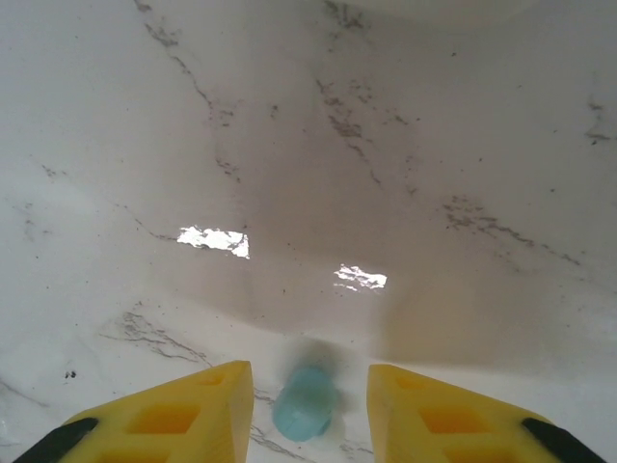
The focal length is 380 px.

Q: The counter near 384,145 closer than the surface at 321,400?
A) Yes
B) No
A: A) Yes
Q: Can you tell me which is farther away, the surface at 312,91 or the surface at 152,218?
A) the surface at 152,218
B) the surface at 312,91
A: A) the surface at 152,218
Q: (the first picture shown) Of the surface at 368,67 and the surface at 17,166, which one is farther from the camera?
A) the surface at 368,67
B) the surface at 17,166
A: B) the surface at 17,166
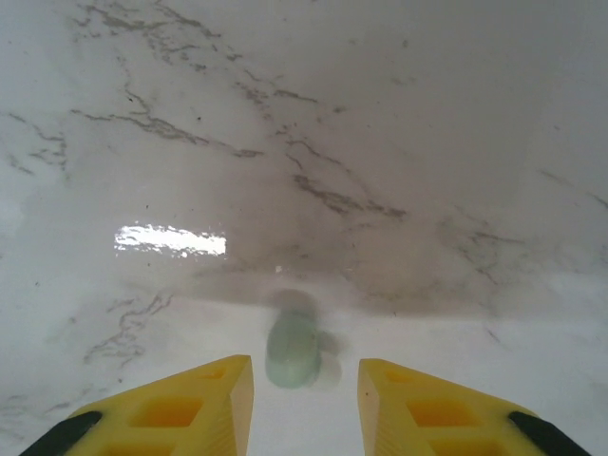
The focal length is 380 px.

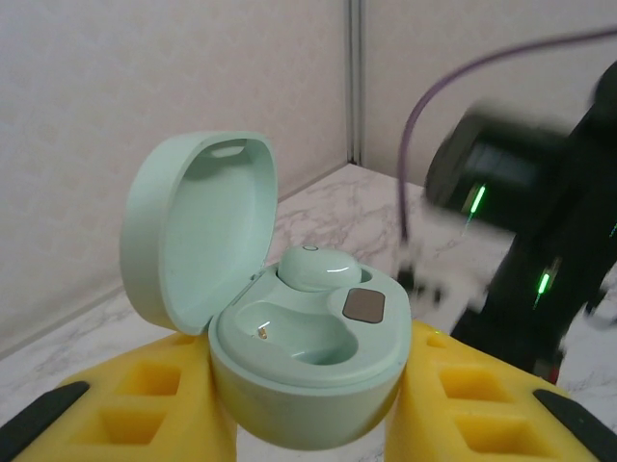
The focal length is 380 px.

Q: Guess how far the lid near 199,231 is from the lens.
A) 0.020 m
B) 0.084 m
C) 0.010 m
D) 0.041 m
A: B) 0.084 m
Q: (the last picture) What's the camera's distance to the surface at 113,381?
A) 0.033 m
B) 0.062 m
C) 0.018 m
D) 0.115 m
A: B) 0.062 m
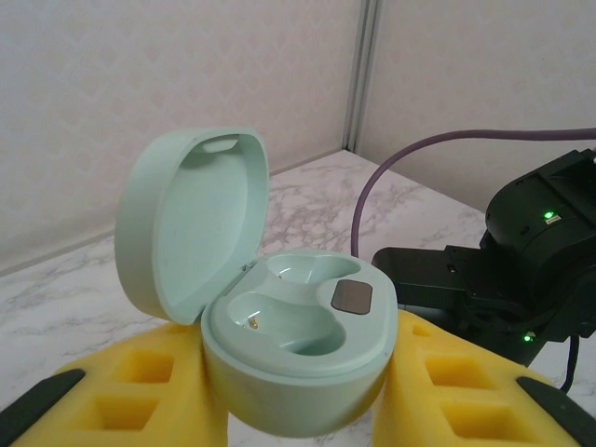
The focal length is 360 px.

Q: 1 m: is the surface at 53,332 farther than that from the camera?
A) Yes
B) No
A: B) No
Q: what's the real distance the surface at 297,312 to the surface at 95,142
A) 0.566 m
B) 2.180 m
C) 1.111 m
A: A) 0.566 m
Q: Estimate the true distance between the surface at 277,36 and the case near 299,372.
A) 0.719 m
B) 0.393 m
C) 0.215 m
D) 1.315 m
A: A) 0.719 m
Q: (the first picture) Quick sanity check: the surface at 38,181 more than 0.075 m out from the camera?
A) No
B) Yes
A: B) Yes
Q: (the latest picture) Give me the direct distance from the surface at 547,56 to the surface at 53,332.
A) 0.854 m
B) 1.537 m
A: A) 0.854 m
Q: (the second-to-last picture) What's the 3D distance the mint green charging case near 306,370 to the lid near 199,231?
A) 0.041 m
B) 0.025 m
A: A) 0.041 m
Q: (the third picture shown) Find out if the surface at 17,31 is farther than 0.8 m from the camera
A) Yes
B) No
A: B) No
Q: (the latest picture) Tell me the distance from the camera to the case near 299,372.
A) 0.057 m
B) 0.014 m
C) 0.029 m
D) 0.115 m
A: A) 0.057 m
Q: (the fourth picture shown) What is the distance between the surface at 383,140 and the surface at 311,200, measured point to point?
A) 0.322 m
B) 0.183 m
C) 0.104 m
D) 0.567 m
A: A) 0.322 m
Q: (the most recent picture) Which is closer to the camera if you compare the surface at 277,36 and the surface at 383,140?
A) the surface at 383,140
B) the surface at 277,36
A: B) the surface at 277,36
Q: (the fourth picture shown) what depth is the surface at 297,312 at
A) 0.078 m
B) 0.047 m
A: A) 0.078 m
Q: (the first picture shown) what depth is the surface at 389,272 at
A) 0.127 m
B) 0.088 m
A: B) 0.088 m
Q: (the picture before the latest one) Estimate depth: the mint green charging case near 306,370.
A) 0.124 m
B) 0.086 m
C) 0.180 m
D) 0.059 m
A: D) 0.059 m
